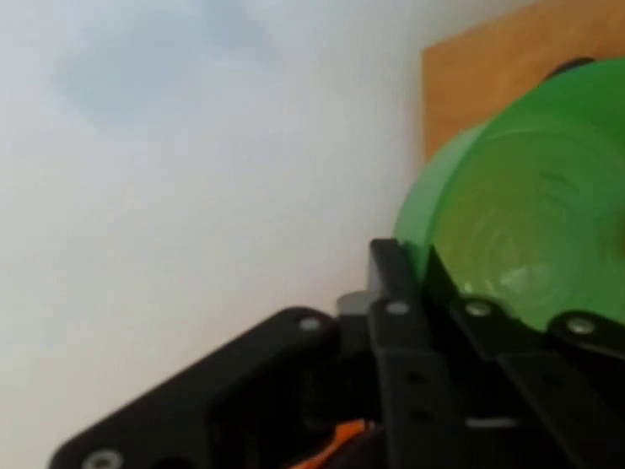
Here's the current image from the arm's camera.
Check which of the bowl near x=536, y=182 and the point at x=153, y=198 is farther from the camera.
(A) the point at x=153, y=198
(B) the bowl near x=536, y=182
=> A
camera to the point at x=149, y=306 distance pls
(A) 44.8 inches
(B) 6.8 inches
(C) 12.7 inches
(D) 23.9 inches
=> D
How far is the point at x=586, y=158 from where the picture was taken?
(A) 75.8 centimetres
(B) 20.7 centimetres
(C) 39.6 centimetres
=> B
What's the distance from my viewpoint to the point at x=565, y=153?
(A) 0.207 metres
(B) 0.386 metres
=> A
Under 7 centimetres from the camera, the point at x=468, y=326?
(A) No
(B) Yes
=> A
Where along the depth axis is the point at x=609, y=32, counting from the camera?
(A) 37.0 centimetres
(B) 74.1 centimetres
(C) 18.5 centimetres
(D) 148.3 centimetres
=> A
